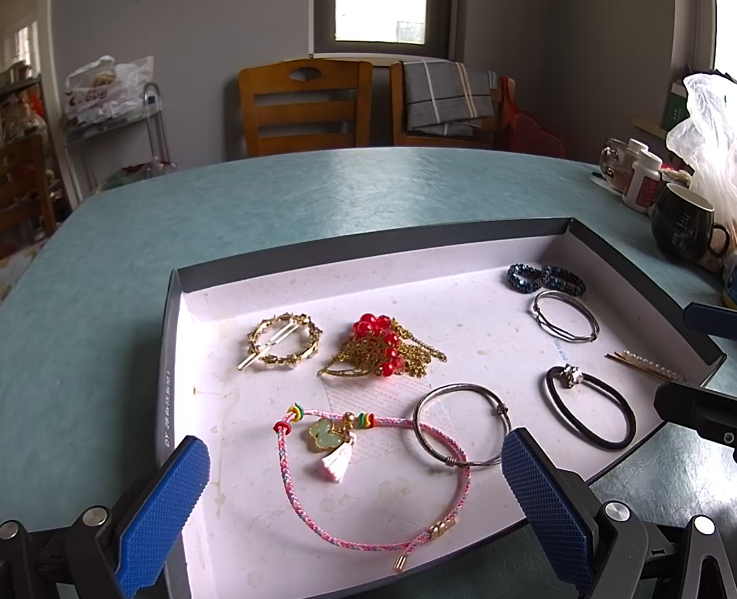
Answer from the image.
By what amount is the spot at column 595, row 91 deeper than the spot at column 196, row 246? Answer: approximately 61.8 centimetres
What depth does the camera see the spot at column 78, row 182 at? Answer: approximately 99.0 centimetres
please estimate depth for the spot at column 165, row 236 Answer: approximately 30.1 centimetres
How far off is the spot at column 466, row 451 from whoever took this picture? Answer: approximately 14.4 centimetres
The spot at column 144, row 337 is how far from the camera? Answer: approximately 19.6 centimetres
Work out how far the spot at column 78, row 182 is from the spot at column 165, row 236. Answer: approximately 119.4 centimetres
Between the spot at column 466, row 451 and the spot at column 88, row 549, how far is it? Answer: approximately 14.3 centimetres
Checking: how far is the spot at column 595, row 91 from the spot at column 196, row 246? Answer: approximately 128.7 centimetres
